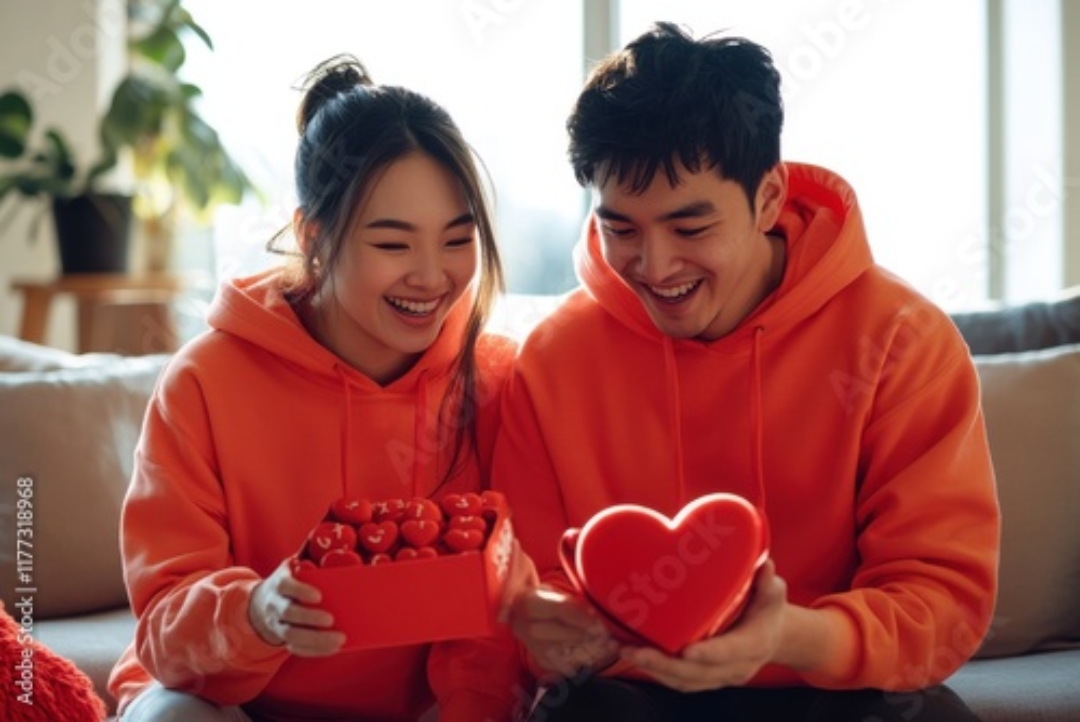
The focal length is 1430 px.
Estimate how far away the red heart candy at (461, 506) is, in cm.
143.0
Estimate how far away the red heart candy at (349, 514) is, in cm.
141.8
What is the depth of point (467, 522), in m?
1.396
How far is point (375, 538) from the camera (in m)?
1.375
